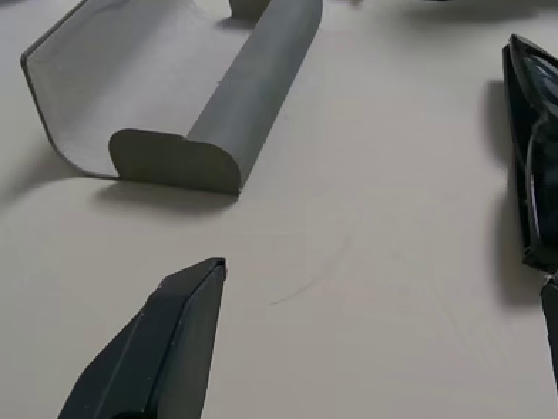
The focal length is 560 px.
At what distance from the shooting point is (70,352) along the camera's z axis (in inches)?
7.52

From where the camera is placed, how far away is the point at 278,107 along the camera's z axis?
10.92 inches

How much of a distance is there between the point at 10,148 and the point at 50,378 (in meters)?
0.132

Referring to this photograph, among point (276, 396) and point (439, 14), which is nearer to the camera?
point (276, 396)

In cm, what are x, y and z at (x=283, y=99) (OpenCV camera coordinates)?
(0.3, -5.4, 28.4)

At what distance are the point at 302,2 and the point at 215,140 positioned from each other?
12.6cm

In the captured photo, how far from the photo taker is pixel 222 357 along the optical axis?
18.6cm

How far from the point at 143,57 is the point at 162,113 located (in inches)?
1.53

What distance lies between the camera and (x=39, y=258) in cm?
22.4

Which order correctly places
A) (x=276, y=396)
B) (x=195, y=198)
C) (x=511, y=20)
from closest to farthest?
(x=276, y=396), (x=195, y=198), (x=511, y=20)

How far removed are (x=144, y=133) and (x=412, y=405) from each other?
5.68 inches

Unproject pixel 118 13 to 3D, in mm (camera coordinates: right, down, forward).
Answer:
(-73, -90, 278)

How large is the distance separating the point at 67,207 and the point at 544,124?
0.203 meters

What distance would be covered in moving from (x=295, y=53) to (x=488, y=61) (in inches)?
4.22

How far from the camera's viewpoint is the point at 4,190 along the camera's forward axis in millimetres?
254

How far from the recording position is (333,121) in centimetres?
27.6

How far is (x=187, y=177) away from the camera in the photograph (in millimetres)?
242

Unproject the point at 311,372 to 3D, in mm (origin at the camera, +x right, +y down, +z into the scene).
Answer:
(10, 53, 179)

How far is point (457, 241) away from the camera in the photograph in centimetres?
21.6

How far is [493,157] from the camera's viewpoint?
250 mm

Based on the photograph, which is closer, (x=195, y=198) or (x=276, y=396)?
(x=276, y=396)

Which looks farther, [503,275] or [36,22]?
[36,22]

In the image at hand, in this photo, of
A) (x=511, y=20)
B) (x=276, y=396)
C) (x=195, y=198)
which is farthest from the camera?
(x=511, y=20)
